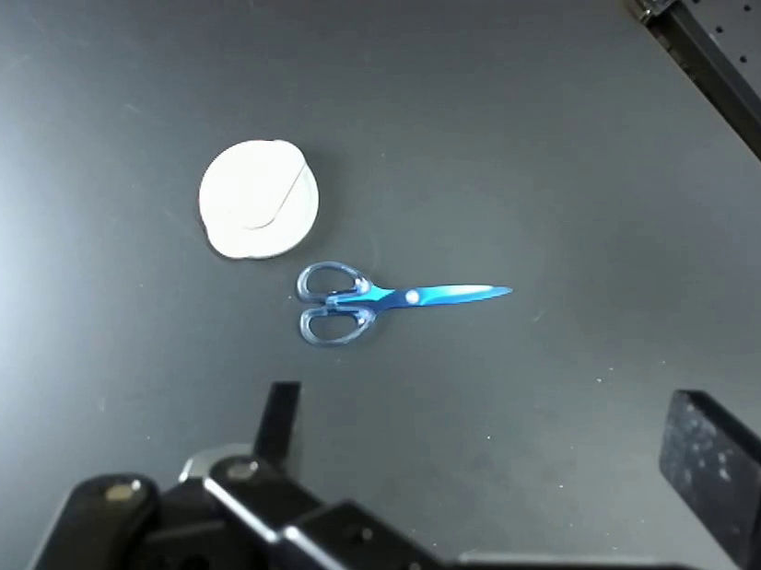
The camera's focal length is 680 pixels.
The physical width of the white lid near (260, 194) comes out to 8.7 cm.
